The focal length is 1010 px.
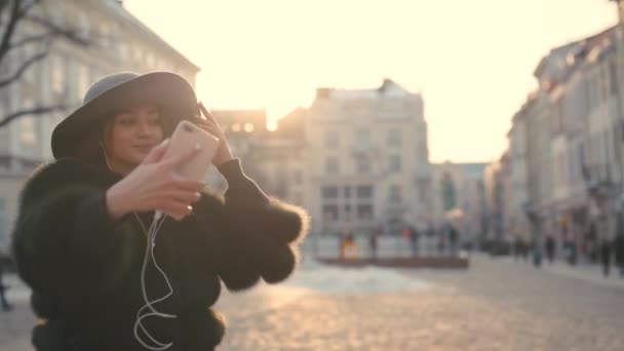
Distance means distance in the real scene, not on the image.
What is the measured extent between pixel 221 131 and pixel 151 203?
2.14 feet

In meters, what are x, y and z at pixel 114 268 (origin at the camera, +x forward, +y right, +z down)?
(2.83, -0.55, 0.26)

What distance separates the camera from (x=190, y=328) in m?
3.01

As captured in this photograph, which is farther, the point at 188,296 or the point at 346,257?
the point at 346,257

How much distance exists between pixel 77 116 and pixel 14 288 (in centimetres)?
2444

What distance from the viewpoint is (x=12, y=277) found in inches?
1326

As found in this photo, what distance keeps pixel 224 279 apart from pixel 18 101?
3982 centimetres

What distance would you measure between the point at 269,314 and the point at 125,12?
37.7m

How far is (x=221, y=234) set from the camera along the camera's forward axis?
3232mm

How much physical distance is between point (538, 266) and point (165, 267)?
40604mm

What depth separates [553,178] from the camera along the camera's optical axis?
5916 cm

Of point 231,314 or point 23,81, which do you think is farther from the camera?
point 23,81

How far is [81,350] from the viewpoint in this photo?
291 centimetres

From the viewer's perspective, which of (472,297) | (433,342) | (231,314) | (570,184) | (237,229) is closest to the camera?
(237,229)

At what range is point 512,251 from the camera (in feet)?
207

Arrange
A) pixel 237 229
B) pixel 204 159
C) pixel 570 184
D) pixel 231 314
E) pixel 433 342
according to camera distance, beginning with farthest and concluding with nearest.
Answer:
pixel 570 184, pixel 231 314, pixel 433 342, pixel 237 229, pixel 204 159

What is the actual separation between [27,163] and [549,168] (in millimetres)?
32699

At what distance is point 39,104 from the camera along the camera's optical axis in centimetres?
4197

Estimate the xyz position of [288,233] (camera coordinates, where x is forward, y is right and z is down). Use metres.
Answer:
(3.32, -0.08, 0.19)

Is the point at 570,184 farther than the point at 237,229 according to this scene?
Yes

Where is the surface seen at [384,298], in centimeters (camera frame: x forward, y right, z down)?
(2106, 151, 256)

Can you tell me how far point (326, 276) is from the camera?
28703mm

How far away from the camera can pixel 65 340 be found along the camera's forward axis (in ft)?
9.59
